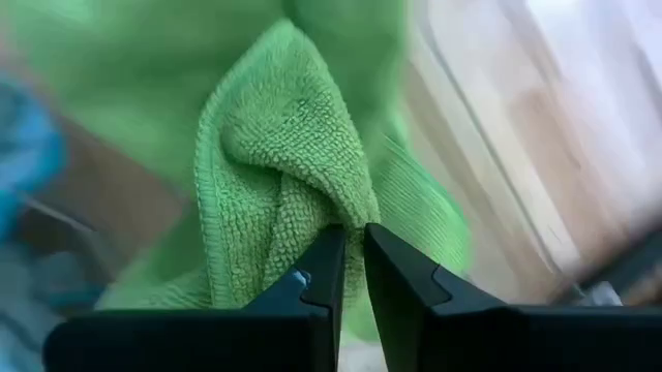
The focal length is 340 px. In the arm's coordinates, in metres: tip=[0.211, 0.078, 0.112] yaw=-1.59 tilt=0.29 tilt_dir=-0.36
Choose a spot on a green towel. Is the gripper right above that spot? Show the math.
Green towel: pixel (284, 176)
Going straight down, the gripper lands at: (326, 196)
Error right in the image ≈ -0.024 m
Error up in the image ≈ 0.022 m
Image right, in the arm's axes = (cos(yaw), sin(yaw)) = (cos(-1.59), sin(-1.59)) = (-0.019, -1.000)
Image up, in the arm's axes = (-sin(yaw), cos(yaw)) = (1.000, -0.019)
Move = error right × image right + error up × image up = -0.024 × (-0.019, -1.000) + 0.022 × (1.000, -0.019) = (0.022, 0.024) m
Goal = tip + move = (0.211, 0.078) + (0.022, 0.024) = (0.233, 0.102) m
Distance to move = √(0.022² + 0.024²) = 0.033 m
Lined up (within 0.02 m)? 0.033 ≥ 0.02, so no
